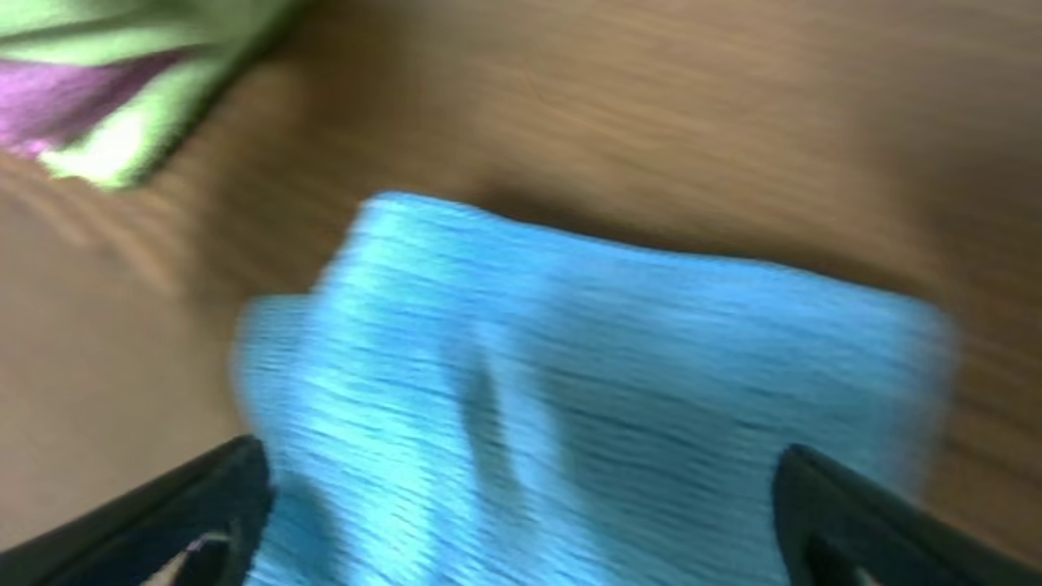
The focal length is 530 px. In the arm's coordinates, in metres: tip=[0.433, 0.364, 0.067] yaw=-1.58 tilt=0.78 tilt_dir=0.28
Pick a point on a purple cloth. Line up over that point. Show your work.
Purple cloth: pixel (59, 98)
Spot straight below the gripper: (578, 475)
Gap right in the picture ≈ -0.198 m
Gap up in the picture ≈ 0.141 m
Picture right, in the arm's axes = (cos(yaw), sin(yaw)) = (cos(-1.58), sin(-1.58)) = (-0.009, -1.000)
Picture up, in the arm's axes = (-sin(yaw), cos(yaw)) = (1.000, -0.009)
Move = gap right × picture right + gap up × picture up = -0.198 × (-0.009, -1.000) + 0.141 × (1.000, -0.009) = (0.143, 0.197) m
Goal = tip + move = (0.433, 0.364) + (0.143, 0.197) = (0.576, 0.561) m
Distance to move = √(0.143² + 0.197²) = 0.243 m
Lined up to begin with (within 0.02 m)? 0.243 ≥ 0.02, so no
